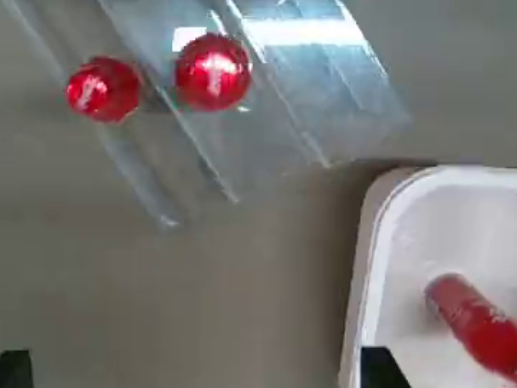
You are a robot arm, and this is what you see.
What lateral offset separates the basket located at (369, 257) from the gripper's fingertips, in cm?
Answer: 12.1 cm right
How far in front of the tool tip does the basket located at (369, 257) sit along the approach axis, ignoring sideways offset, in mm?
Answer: ~296 mm
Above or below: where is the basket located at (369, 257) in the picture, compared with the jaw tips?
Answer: above
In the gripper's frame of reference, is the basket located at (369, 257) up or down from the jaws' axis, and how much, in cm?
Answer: 6.2 cm down
